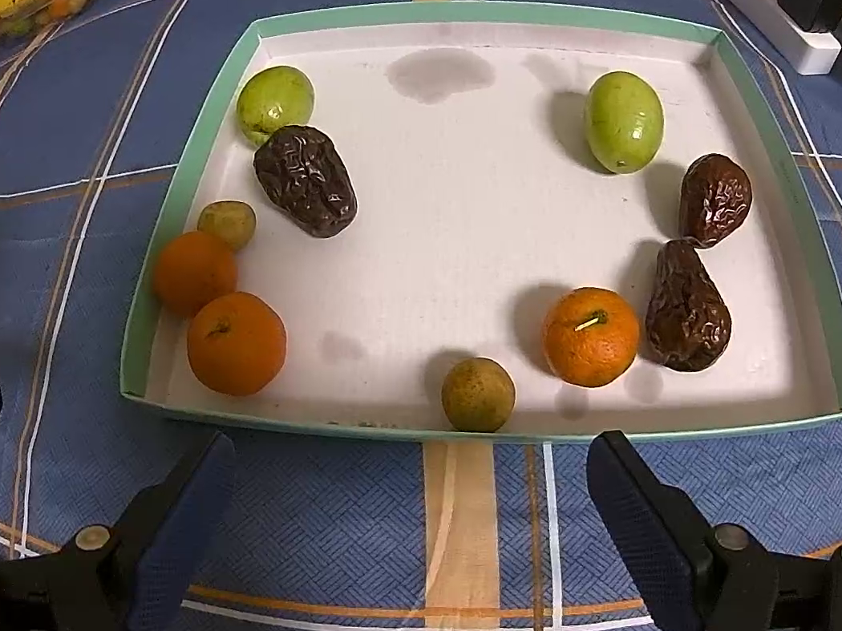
**Question:** If the small brownish-green fruit at pixel <479, 394> were moved to the other side of the green fruit at pixel <621, 112>, which way would it travel in the picture, right or left?
**Answer:** right

**Question:** Turned upside down by a half turn, would the image show the green fruit at pixel <621, 112> in its right half?
**Answer:** no

